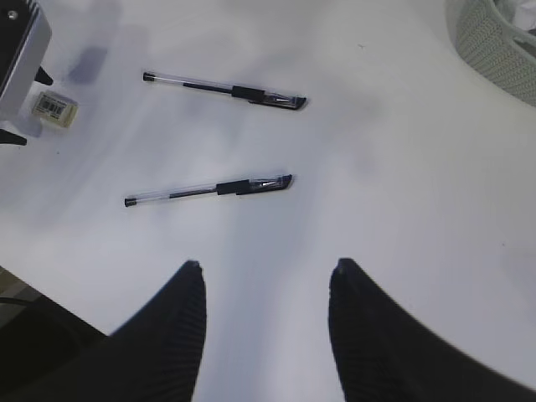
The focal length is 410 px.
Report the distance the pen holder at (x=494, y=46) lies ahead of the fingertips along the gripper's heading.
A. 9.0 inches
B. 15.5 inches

A. 9.0 inches

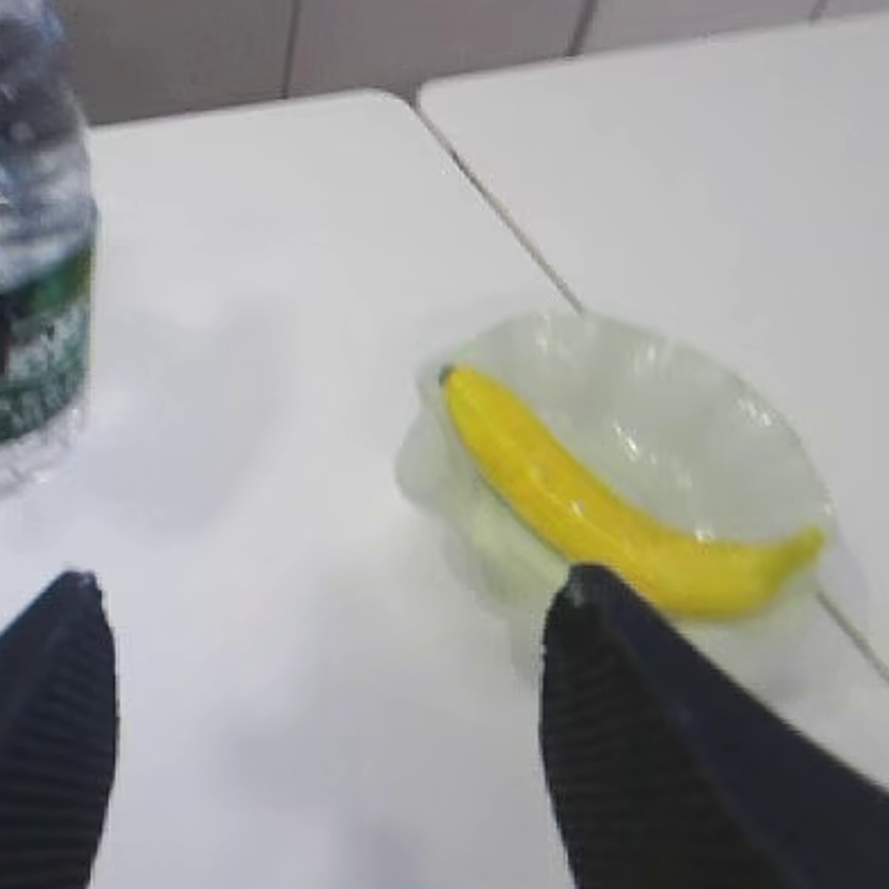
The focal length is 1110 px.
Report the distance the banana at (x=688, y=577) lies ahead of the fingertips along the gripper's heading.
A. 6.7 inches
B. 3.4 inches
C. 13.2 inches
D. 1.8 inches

C. 13.2 inches

